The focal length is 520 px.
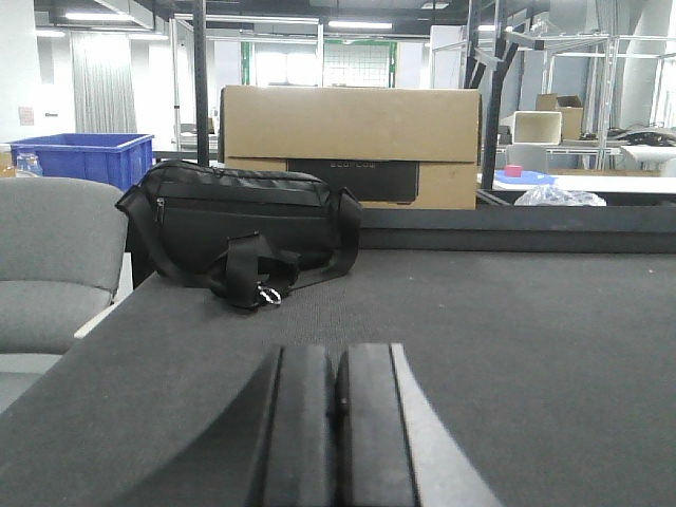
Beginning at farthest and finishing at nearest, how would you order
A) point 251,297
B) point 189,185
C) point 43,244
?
point 43,244 → point 189,185 → point 251,297

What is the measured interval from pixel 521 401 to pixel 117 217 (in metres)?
0.959

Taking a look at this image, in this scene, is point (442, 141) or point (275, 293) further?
point (442, 141)

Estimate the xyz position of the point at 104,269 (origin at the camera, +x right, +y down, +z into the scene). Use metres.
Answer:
(-0.482, 0.088, 1.141)

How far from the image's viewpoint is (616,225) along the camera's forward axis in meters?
0.915

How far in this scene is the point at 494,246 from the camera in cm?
92.7

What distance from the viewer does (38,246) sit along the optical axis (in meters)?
1.169

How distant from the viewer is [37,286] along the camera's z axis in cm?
116.7

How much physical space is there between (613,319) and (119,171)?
127.8cm

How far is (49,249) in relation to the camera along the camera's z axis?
1.168 m

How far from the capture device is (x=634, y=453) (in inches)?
14.78

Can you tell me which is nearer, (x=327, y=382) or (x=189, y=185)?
(x=327, y=382)

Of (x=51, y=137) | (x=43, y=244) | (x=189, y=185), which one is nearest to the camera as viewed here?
(x=189, y=185)

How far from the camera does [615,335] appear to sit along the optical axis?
0.582m

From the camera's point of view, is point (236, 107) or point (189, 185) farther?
point (236, 107)

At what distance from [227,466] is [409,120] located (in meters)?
0.875

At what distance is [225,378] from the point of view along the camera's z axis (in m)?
0.480

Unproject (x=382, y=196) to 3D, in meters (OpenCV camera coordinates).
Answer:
(0.101, -0.058, 0.923)

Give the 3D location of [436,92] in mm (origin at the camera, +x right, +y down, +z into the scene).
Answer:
(193, -240, 914)

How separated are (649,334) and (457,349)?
0.229 m

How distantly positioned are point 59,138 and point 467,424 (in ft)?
5.519

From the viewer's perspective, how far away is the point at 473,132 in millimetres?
931
